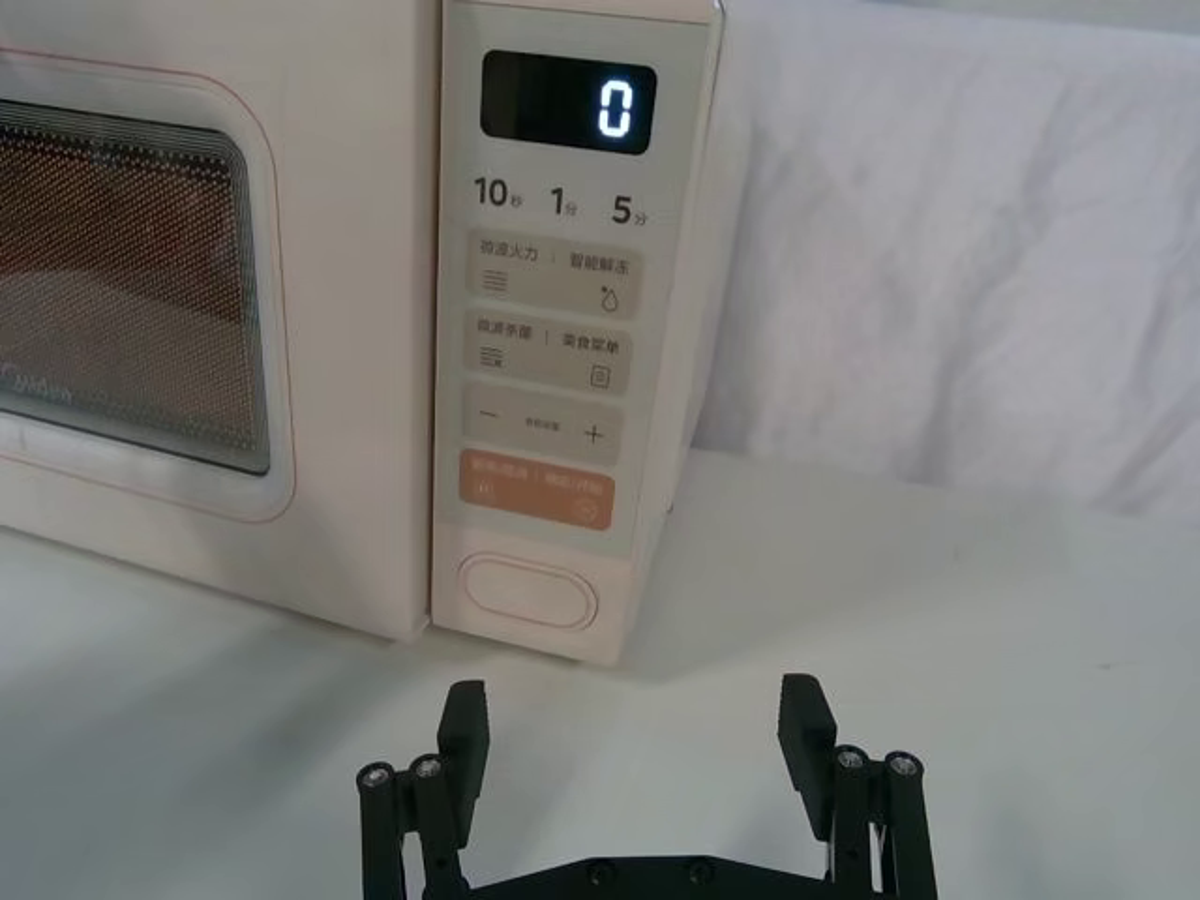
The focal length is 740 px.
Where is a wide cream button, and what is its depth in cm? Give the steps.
Location: (529, 593)
Edge pixels: (459, 576), (597, 608)
Span in the image = sqrt((597 - 459)**2 + (608 - 576)**2) = 142 px
Physical span ~ 5.7 cm
Depth = focal length * physical span / span in the image = 740 * 5.7 / 142 = 29.7 cm
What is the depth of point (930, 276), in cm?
54.8
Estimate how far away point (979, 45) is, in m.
0.486
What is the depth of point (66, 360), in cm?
30.4
